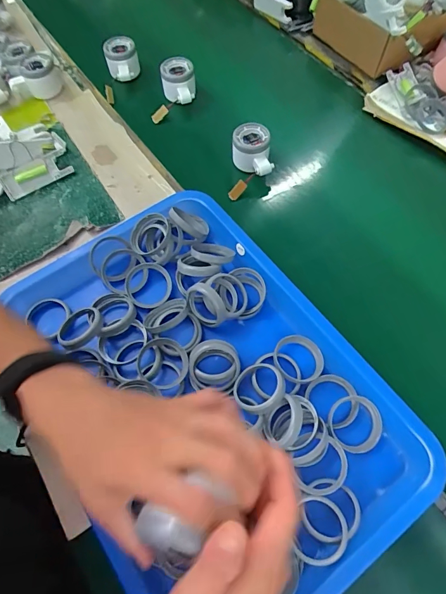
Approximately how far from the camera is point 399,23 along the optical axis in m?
0.654

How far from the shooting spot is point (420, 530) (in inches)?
15.71

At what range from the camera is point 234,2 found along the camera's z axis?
2.959 ft

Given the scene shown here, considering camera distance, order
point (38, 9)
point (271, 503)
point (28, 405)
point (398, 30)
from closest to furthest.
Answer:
point (271, 503)
point (28, 405)
point (398, 30)
point (38, 9)

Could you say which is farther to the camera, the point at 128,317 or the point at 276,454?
the point at 128,317

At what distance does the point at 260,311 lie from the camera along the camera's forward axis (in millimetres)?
500

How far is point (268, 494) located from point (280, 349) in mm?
259

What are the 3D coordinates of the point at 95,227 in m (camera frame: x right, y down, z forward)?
(-0.184, -0.101, 0.566)

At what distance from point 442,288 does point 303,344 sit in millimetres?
403

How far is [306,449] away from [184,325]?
0.208 meters

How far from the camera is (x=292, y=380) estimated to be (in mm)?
448

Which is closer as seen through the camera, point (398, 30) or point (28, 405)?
point (28, 405)

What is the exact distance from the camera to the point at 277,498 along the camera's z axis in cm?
22.7

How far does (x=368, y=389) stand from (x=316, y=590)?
0.205 metres

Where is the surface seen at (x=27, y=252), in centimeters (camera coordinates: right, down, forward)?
(-27.7, -6.2, 55.2)

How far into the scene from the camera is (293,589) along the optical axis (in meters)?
0.358

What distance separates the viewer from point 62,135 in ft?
2.133

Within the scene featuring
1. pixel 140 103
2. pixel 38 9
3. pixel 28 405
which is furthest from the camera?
pixel 38 9

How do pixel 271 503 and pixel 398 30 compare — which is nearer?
pixel 271 503

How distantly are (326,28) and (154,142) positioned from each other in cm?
39.6

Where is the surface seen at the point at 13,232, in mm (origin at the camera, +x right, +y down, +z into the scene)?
(-307, -95, 572)

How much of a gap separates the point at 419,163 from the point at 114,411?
0.653 m

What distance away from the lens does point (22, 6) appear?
87.2 cm
